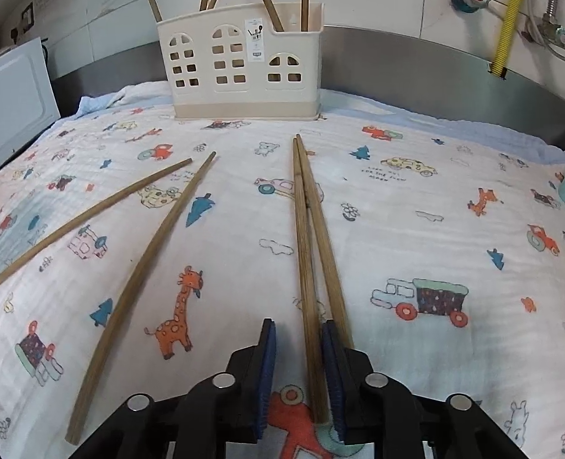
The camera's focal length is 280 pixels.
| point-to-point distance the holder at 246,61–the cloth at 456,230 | 0.265m |
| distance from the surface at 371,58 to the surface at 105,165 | 0.369m |
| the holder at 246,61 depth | 0.269m |
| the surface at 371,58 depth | 0.332m |
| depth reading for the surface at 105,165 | 0.267m |
